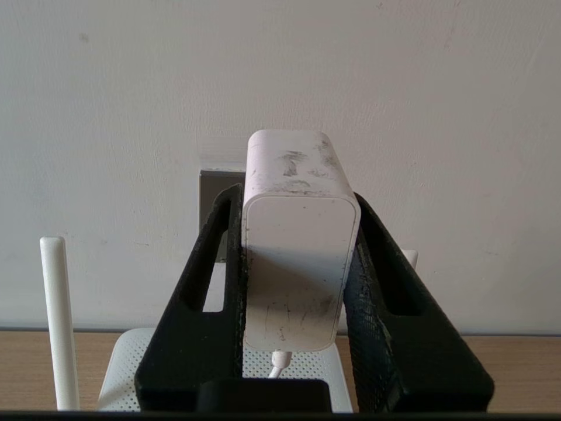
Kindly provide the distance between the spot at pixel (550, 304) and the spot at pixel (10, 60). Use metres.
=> About 0.549 m
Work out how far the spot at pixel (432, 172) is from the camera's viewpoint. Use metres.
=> About 0.328 m
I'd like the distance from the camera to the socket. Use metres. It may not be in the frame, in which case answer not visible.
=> About 0.292 m
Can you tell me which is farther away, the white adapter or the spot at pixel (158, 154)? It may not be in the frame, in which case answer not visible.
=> The spot at pixel (158, 154)
